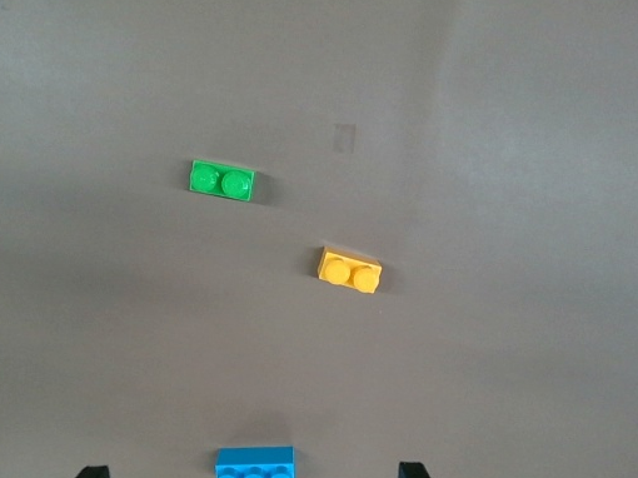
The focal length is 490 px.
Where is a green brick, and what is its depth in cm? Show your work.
Pixel: (210, 178)
Edge pixels: (190, 174), (251, 186)
Span in the image = √((251 − 190)² + (186 − 174)²) = 62 px
Real span ≈ 6.2 cm
Distance from the camera = focal length × real span ÷ span in the image = 490 × 6.2 ÷ 62 = 49.0 cm
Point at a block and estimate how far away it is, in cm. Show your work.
Pixel: (254, 468)
Edge pixels: (215, 471), (294, 469)
Span in the image = √((294 − 215)² + (471 − 469)²) = 79 px
Real span ≈ 9.4 cm
Distance from the camera = focal length × real span ÷ span in the image = 490 × 9.4 ÷ 79 = 58.3 cm
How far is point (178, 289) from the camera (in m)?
0.565
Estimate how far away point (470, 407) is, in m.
0.603
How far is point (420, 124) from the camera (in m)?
0.518
